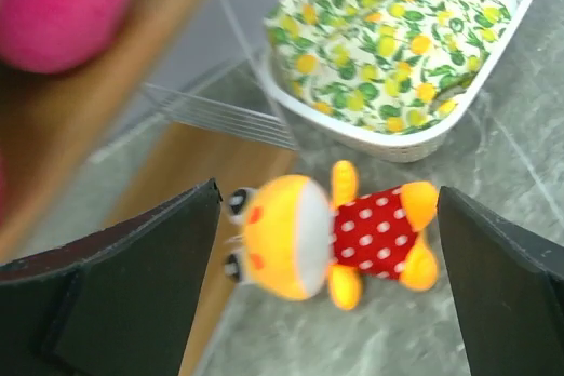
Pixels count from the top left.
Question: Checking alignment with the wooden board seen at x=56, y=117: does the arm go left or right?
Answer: Left, no doubt.

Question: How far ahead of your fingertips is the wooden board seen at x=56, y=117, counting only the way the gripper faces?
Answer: I'd say 9 cm.

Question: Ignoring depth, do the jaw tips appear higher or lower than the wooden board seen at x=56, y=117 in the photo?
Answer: In the photo, the jaw tips appear lower than the wooden board seen at x=56, y=117.

